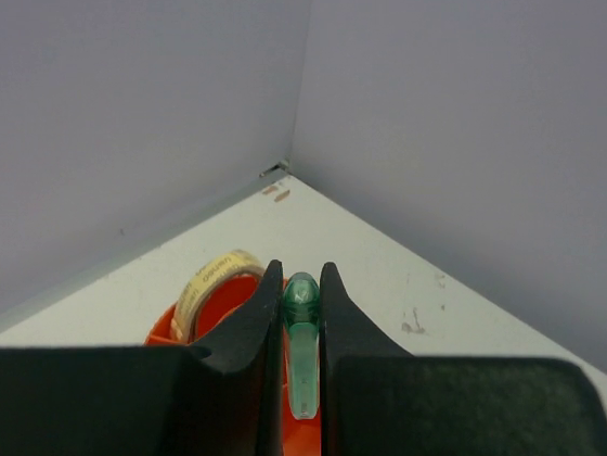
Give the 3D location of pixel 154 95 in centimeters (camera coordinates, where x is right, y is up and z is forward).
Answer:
(-13.8, 12.3, 39.7)

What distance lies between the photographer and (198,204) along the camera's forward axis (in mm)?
528

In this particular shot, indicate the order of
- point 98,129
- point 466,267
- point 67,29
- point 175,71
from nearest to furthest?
1. point 67,29
2. point 98,129
3. point 175,71
4. point 466,267

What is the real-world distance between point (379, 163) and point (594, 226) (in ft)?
0.805

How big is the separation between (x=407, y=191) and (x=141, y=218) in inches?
12.31

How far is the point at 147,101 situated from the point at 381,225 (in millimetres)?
317

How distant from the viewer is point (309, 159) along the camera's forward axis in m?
0.613

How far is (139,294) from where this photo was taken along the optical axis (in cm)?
41.1

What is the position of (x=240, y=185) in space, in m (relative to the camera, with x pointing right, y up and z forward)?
(-0.085, 0.058, 0.576)

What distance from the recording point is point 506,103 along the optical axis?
40.0 cm

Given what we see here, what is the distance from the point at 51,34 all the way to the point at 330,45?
0.301 metres

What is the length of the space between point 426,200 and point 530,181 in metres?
0.123

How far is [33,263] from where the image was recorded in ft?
1.286

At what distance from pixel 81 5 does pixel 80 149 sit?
115 mm

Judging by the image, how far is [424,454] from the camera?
0.029m

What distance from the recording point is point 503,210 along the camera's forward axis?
1.475 ft

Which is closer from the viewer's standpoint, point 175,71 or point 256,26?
point 175,71

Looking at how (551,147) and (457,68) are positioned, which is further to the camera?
(457,68)

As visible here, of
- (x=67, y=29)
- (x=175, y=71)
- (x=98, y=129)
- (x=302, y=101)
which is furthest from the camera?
(x=302, y=101)

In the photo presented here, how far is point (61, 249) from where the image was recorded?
40.9 cm

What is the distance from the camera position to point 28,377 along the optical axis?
3.5 cm

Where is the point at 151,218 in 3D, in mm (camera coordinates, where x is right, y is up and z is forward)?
(-170, 11, 482)

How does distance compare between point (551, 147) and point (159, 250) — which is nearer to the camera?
point (551, 147)
